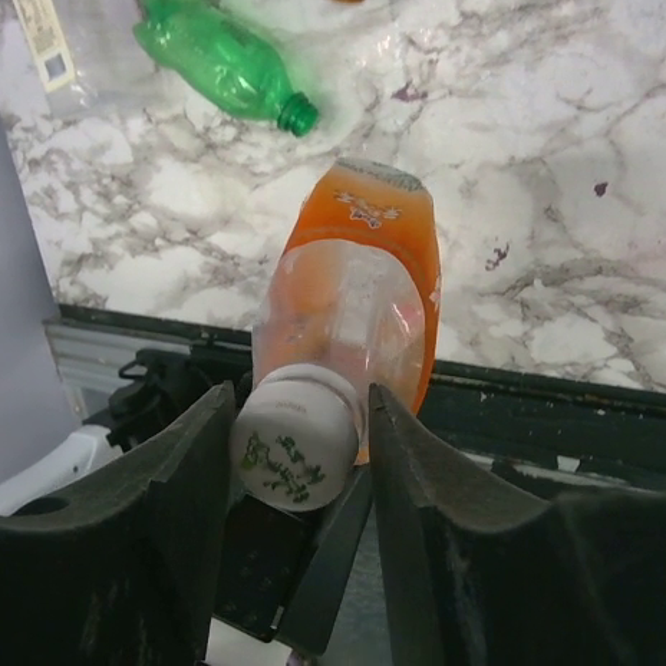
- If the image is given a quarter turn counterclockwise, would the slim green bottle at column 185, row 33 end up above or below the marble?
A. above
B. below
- B
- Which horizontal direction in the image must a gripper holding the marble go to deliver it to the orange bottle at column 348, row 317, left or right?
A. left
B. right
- A
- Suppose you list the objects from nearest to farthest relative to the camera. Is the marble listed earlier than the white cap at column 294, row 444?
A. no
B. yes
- A
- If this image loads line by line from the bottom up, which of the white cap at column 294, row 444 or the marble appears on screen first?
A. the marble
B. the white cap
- B
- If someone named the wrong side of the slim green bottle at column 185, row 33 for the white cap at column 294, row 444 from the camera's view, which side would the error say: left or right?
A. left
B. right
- A
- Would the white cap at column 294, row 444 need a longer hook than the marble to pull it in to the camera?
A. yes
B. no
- B
